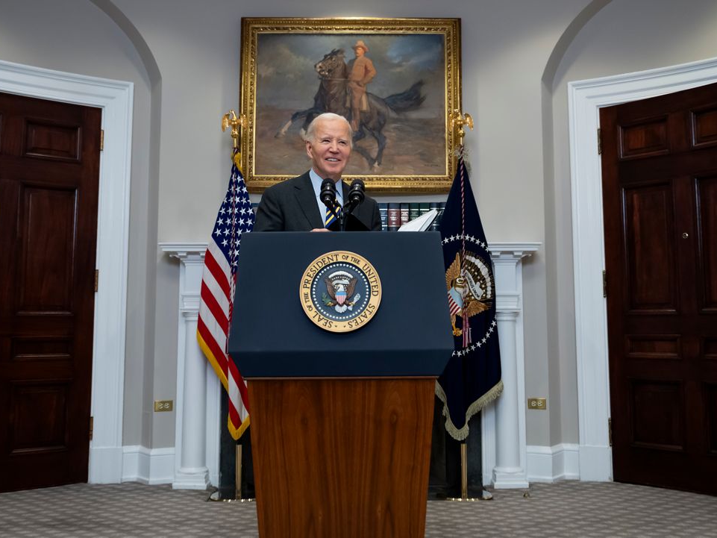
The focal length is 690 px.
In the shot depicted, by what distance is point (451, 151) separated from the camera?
16.3ft

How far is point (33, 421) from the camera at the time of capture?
463 centimetres

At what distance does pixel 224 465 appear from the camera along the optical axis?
14.7 ft

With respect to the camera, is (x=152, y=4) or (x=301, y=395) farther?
(x=152, y=4)

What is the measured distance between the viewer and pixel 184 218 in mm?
4889

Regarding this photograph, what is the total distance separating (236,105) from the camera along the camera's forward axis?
5.01 m

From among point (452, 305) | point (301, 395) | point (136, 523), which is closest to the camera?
point (301, 395)

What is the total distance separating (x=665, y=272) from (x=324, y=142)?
9.85 ft

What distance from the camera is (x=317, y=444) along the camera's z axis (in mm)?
2098

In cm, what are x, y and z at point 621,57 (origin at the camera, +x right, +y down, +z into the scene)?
(193, -154, 508)

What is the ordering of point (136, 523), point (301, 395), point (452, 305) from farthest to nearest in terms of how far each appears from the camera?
point (452, 305) → point (136, 523) → point (301, 395)

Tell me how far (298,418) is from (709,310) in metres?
3.45

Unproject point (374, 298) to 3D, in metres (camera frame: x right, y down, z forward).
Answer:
(0.05, 0.09, 2.08)

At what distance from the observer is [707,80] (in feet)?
15.6

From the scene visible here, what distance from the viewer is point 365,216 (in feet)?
9.94

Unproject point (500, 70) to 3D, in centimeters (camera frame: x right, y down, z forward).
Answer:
(103, -145, 505)

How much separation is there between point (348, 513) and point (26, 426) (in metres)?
3.34

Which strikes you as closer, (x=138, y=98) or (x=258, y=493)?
(x=258, y=493)

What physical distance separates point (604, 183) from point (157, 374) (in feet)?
11.4

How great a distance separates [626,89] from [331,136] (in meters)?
3.12

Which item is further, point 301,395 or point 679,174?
point 679,174

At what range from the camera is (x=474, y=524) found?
3625 mm

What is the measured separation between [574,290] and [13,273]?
3911 millimetres
